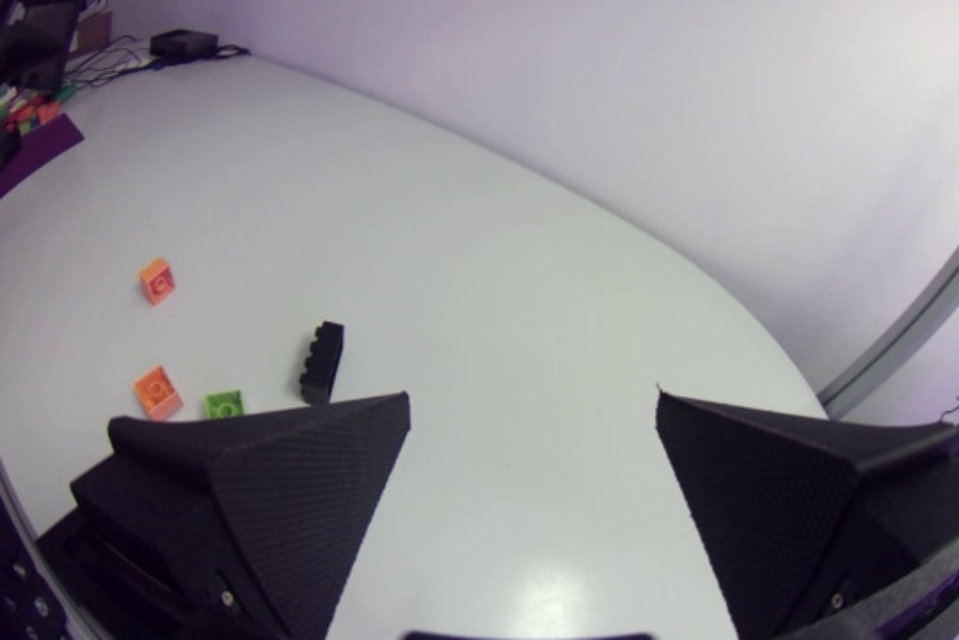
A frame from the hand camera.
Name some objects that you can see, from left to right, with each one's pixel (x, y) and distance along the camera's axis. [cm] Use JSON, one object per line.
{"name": "green toy brick", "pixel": [222, 404], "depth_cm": 21.8}
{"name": "black toy brick", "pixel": [318, 376], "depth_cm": 26.3}

